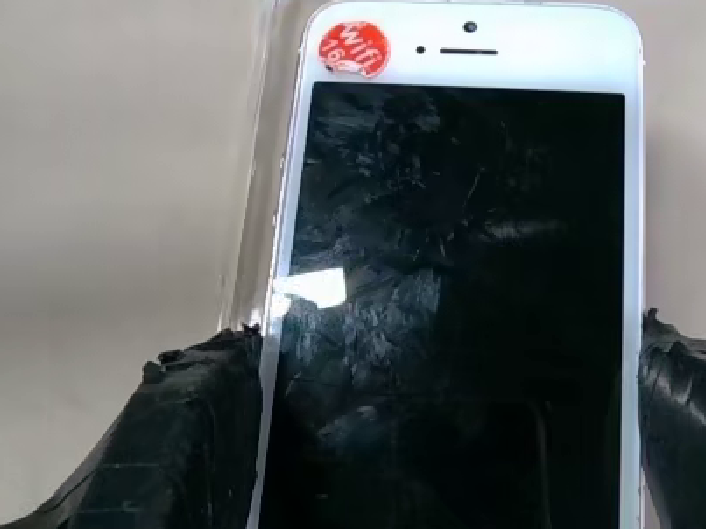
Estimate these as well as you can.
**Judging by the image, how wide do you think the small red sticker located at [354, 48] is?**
11 millimeters

